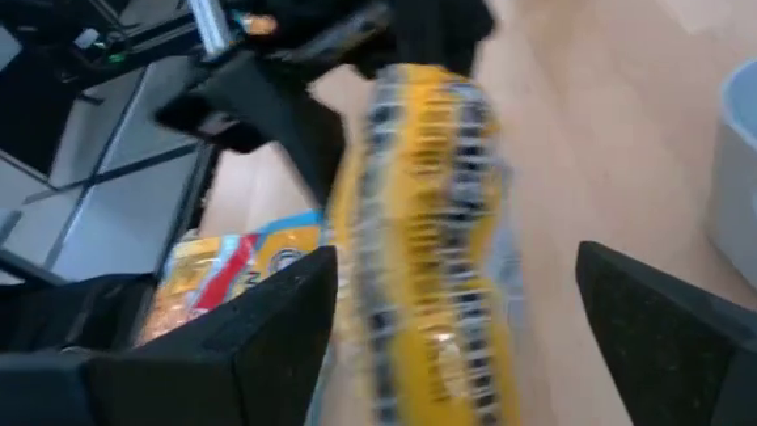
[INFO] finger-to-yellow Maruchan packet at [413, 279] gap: 1.4cm
